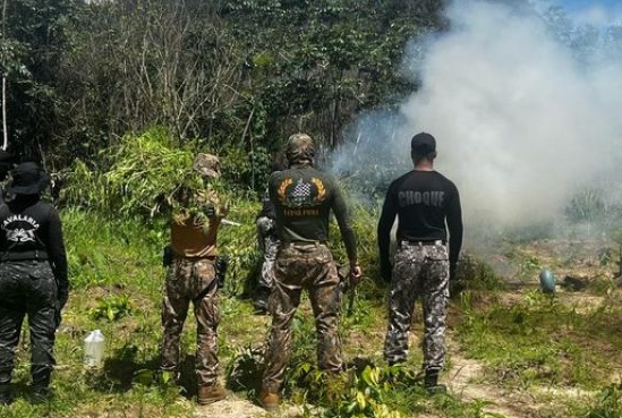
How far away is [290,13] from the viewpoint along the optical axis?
17.3 m

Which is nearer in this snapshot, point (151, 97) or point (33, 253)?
point (33, 253)

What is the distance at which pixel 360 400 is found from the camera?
375 centimetres

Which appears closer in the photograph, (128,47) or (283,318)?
(283,318)

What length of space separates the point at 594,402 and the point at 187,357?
3144 millimetres

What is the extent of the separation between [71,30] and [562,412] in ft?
41.1

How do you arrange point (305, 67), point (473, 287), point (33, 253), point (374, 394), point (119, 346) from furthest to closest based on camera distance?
point (305, 67) > point (473, 287) > point (119, 346) > point (33, 253) > point (374, 394)

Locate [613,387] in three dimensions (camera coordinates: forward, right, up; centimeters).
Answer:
(465, 202, -119)

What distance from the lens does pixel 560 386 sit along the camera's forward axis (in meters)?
5.30

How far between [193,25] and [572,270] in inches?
360

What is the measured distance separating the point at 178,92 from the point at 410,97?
15.1ft

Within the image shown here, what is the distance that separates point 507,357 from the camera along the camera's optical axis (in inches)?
232

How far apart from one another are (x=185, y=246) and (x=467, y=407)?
2227mm

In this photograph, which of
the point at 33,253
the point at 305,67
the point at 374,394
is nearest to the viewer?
the point at 374,394

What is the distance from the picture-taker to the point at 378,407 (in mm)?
3768

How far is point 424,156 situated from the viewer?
5.02 meters

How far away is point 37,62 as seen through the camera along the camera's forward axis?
1427cm

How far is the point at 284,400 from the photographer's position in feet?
16.4

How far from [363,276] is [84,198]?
20.2 ft

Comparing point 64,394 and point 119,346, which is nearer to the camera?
point 64,394

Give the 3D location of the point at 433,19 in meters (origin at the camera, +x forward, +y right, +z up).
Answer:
(17.78, 3.10, 4.79)

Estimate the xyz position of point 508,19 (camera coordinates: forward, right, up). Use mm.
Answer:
(11664, 3286, 3153)

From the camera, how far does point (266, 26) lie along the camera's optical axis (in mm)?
17188
